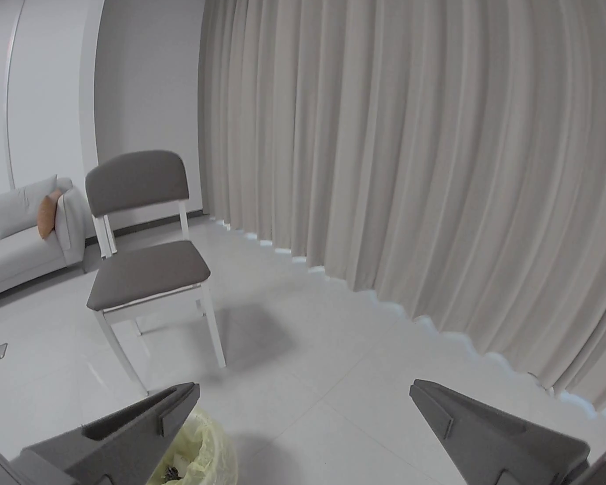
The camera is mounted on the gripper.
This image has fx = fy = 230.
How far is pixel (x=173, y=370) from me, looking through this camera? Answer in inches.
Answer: Estimated at 30.9 inches.
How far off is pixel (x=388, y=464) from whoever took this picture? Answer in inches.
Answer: Depth: 19.2 inches.
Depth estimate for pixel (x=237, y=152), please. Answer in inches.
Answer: Approximately 80.5 inches.
